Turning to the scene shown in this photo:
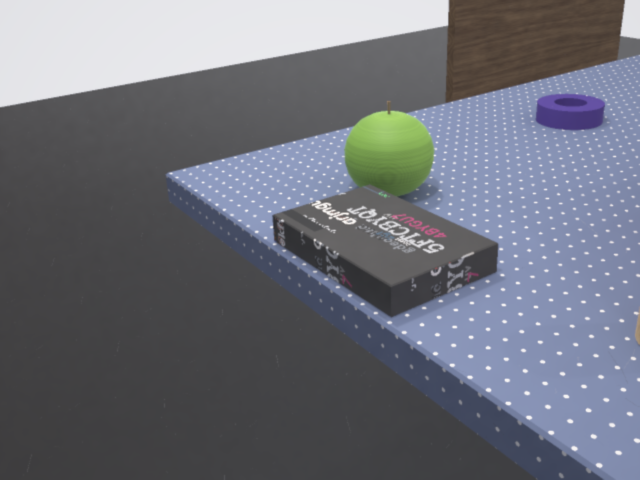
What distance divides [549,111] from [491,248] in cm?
32.1

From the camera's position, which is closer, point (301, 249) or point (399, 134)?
point (301, 249)

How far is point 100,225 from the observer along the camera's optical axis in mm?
2815

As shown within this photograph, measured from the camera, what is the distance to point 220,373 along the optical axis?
193.0 centimetres

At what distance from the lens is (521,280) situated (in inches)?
18.30

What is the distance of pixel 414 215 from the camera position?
50.8 centimetres

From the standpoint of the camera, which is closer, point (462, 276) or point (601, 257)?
point (462, 276)

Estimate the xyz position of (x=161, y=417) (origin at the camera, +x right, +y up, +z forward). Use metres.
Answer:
(-0.382, -0.428, 1.780)

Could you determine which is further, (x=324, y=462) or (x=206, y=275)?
(x=206, y=275)

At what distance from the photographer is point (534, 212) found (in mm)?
556

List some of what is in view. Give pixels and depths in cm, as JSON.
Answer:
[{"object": "box", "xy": [385, 247], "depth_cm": 46.6}]

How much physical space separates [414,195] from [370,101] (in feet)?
12.113

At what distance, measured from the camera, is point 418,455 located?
162.5 centimetres

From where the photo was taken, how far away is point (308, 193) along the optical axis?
60.9 centimetres

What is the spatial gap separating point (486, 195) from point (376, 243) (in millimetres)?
157

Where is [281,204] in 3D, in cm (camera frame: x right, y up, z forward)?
(-3.1, 2.8, 59.1)

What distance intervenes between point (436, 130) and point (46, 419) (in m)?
1.416

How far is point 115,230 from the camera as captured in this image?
276.8cm
